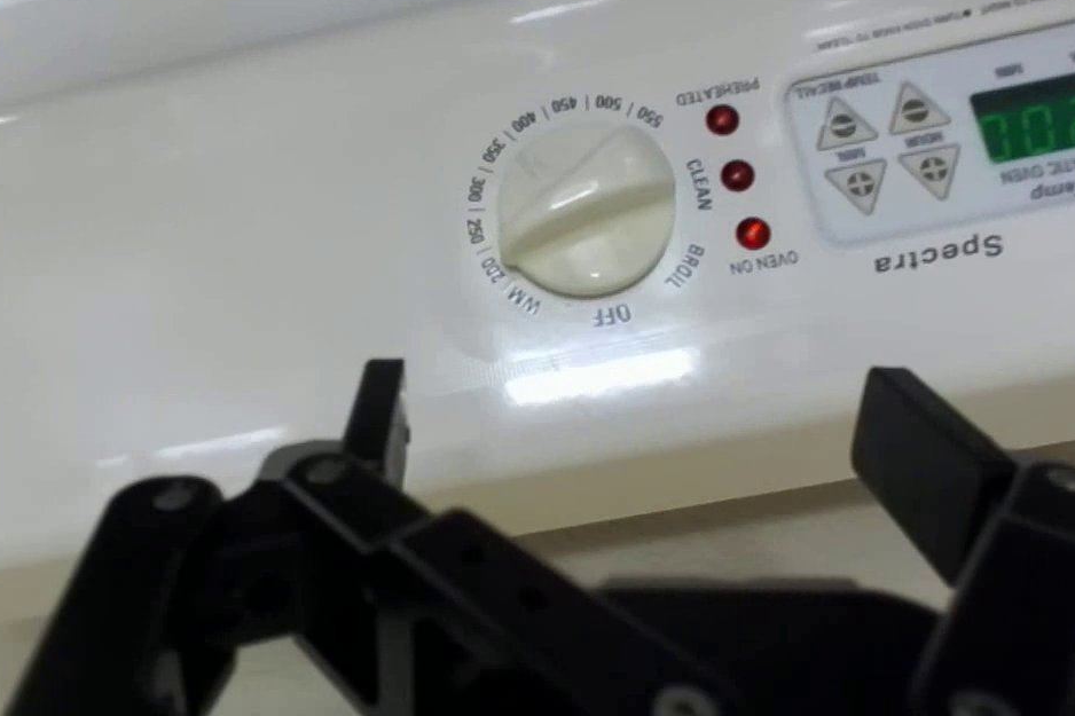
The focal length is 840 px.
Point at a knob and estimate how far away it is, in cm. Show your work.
Location: (586, 193)
Opposite edges: (500, 211), (674, 211)
Size in the image = 674 - 500 = 174 px
True size ≈ 5.0 cm
Distance = focal length × true size / size in the image = 840 × 5.0 / 174 = 24.1 cm
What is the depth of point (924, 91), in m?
0.25
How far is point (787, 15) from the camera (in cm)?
25.5
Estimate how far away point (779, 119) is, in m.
0.25
